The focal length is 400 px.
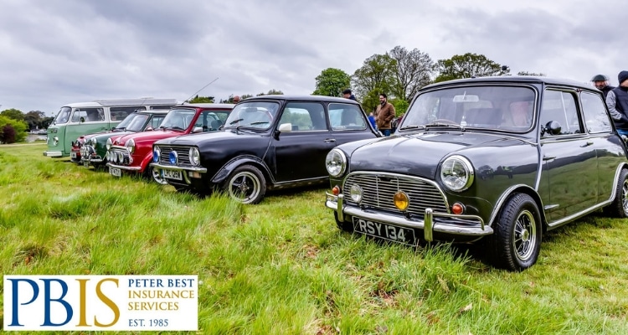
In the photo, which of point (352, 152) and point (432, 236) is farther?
point (352, 152)

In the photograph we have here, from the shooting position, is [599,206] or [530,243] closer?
[530,243]

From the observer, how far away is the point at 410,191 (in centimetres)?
330

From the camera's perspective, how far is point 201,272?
296 cm

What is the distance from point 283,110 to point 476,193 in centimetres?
411

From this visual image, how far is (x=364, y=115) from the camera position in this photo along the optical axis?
768 cm

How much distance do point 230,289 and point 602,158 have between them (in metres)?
4.32

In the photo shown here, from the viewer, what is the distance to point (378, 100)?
42.8 m

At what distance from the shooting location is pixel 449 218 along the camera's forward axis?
3104mm

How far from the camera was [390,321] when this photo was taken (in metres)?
2.36

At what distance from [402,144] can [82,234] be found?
2.96m

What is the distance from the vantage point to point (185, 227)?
154 inches

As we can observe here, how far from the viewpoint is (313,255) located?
3564mm

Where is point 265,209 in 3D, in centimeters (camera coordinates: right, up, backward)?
(-68, -60, -566)

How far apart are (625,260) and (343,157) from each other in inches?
106

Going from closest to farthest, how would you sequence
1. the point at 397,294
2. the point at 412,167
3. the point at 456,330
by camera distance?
the point at 456,330
the point at 397,294
the point at 412,167

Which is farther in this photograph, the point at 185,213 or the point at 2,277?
the point at 185,213

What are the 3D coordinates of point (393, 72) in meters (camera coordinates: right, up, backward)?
(9.27, 11.14, -46.97)

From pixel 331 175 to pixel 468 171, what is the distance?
144 cm

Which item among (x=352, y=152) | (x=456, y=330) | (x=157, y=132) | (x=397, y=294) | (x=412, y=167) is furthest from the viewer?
(x=157, y=132)

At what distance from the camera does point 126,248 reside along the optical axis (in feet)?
10.4

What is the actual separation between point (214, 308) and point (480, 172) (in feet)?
7.02

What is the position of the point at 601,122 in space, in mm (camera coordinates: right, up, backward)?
(3529, 550, -4918)
